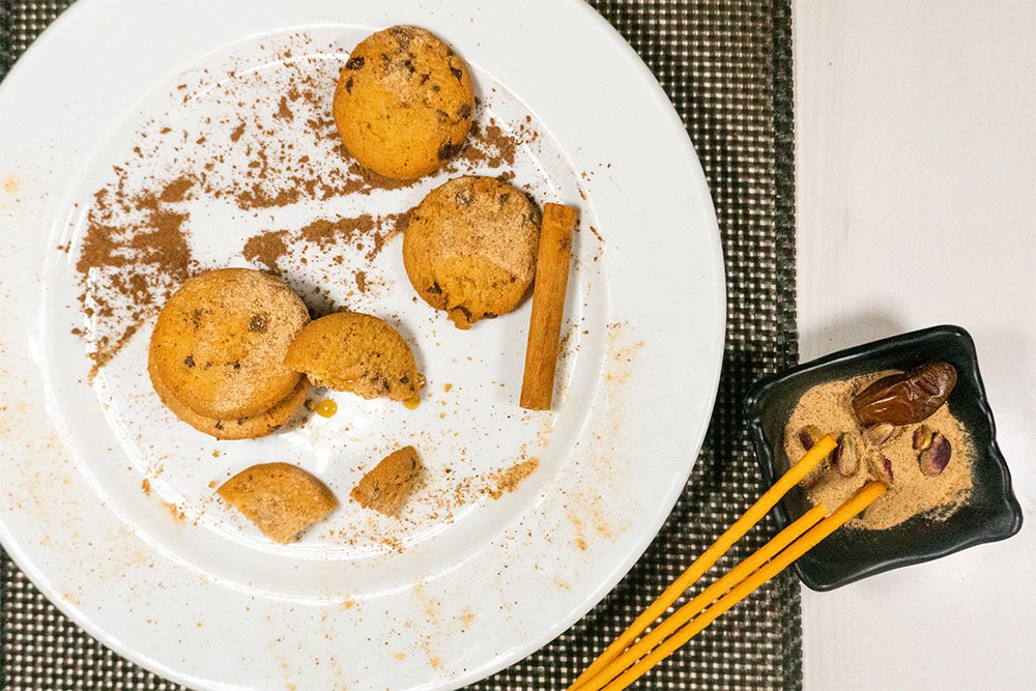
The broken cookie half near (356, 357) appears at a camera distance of 40.1 centimetres.
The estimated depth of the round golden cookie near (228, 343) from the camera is 39.6 centimetres.
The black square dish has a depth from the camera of 40.6 centimetres.
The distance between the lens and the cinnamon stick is 40.6 centimetres.
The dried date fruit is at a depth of 38.6 centimetres.
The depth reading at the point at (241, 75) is 41.8 centimetres.
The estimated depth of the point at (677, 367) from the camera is 40.8 centimetres.
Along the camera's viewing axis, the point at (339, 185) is 42.4 centimetres out.
